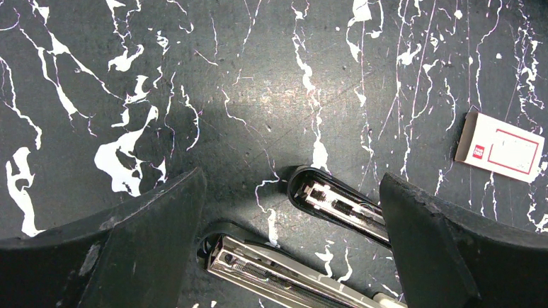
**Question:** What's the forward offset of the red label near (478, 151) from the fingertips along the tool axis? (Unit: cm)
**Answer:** 5.9cm

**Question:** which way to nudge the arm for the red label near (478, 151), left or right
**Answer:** right

